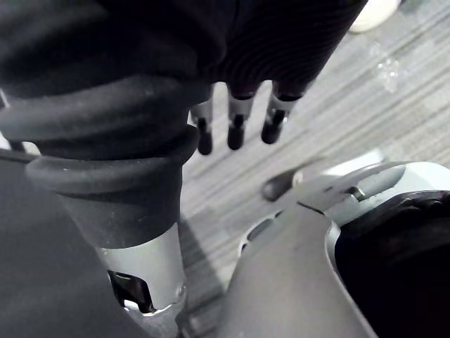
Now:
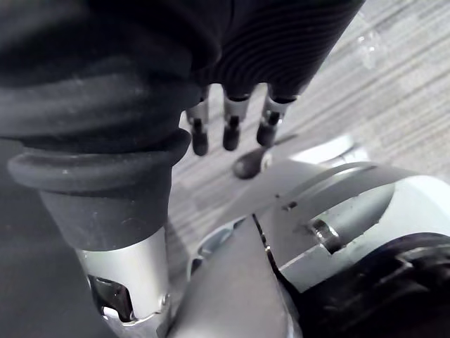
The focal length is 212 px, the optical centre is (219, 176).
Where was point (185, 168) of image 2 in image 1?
[213, 193]
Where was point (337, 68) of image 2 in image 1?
[359, 93]
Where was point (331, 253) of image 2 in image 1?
moved
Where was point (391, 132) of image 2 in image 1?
[422, 151]
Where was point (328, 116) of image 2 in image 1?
[355, 138]
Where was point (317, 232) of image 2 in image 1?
moved
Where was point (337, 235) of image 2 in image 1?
moved
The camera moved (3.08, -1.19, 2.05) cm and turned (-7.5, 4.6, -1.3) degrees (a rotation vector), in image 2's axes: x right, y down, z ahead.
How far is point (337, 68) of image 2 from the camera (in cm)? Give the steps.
Same point in image 1: (359, 93)
Lens distortion: small
Without the rotation = (359, 93) rotated by (7.5, -4.6, 1.3) degrees = (345, 67)
Disparity in x = 345 - 337 = 8 px, too small to triangulate
Estimated depth ~ 48.1 cm
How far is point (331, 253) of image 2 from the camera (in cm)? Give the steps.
Same point in image 1: it moved, so can't triangulate
Estimated depth ~ 8.7 cm
